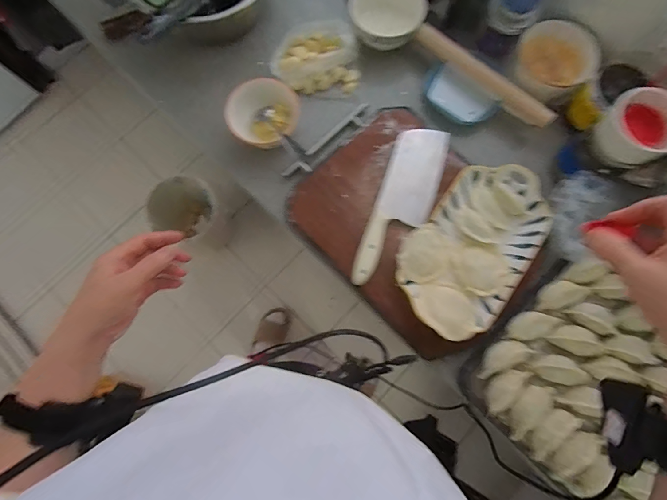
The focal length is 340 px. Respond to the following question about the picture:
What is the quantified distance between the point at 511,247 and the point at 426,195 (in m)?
0.157

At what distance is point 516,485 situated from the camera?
3.383 ft

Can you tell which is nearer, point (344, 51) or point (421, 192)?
point (421, 192)

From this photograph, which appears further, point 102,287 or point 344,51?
point 344,51

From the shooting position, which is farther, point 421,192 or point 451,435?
point 451,435

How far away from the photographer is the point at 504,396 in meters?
0.503

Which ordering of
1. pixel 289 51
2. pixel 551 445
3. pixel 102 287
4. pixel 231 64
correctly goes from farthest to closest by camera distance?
1. pixel 231 64
2. pixel 289 51
3. pixel 551 445
4. pixel 102 287

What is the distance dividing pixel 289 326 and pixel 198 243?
1.456ft

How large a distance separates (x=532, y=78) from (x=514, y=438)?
581 mm

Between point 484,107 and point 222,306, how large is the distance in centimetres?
106.3

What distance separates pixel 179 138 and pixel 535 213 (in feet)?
5.480

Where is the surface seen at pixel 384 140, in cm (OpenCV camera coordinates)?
(9.0, -19.2, 60.2)

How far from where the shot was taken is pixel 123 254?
1.202 ft

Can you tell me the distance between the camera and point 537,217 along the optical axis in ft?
1.806

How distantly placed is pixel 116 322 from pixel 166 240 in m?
0.105

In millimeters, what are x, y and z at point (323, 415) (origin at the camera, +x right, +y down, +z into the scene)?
(-10, 162, 337)

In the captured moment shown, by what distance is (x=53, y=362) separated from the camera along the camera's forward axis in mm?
317

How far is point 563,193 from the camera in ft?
1.751

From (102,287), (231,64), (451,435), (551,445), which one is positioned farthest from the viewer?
(451,435)

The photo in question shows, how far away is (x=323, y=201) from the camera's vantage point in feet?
1.930

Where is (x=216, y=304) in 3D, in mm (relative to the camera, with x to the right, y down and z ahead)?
(-435, 202, 1277)

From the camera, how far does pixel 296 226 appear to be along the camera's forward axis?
0.591 meters

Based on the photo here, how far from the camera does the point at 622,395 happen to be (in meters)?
0.293
